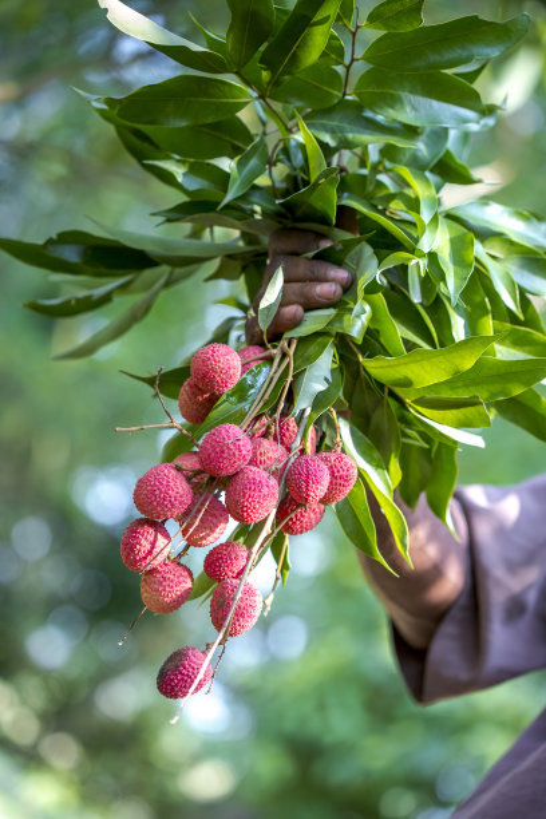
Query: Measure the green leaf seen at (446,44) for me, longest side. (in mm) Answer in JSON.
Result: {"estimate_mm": 111}
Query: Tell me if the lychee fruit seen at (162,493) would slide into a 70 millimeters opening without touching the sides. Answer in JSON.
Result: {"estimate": true}
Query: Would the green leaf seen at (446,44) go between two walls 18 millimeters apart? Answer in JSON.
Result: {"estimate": false}
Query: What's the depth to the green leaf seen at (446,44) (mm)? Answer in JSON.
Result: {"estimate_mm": 812}
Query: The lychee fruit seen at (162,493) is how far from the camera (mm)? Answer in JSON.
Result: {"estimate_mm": 673}
